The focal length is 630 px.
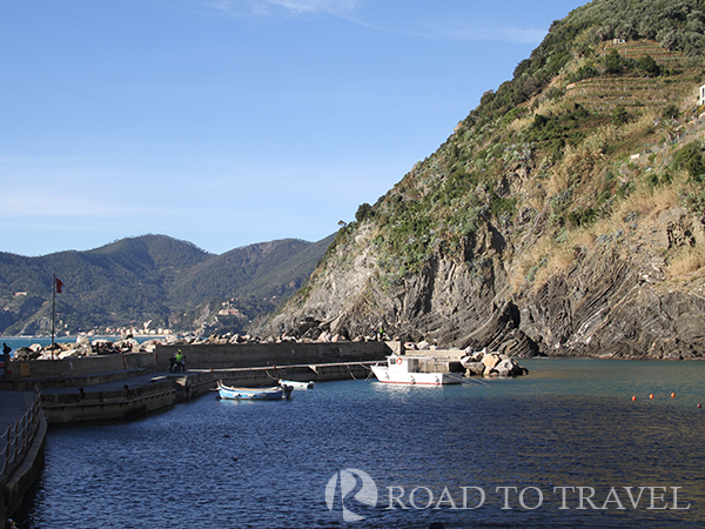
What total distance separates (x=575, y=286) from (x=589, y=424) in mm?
47324

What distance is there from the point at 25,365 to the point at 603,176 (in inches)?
2769

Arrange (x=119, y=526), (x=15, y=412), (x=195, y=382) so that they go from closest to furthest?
(x=119, y=526) → (x=15, y=412) → (x=195, y=382)

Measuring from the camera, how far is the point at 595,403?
1351 inches

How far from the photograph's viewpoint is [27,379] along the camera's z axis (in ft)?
100

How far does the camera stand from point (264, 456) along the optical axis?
2320 cm

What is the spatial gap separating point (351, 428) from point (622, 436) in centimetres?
1157

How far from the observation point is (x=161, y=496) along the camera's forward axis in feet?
58.6

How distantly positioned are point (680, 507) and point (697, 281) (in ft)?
172

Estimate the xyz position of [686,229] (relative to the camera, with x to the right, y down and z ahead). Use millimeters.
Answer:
(35166, -3646, 66000)

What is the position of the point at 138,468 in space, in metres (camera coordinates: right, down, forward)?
(-7.13, 6.78, 20.88)

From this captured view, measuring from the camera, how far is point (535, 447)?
2369 centimetres

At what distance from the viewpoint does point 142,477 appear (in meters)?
19.8

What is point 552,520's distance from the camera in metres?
15.8

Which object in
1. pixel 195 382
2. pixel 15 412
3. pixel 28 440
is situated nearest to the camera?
pixel 28 440

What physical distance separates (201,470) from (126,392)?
10096 millimetres

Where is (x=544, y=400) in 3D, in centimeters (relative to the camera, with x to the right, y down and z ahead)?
(1115, 788, 3641)

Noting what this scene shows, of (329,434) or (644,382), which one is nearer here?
(329,434)

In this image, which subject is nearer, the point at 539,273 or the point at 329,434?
the point at 329,434

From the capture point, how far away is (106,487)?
60.8ft

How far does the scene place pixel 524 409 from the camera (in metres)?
33.0

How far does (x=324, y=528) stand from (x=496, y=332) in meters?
63.3
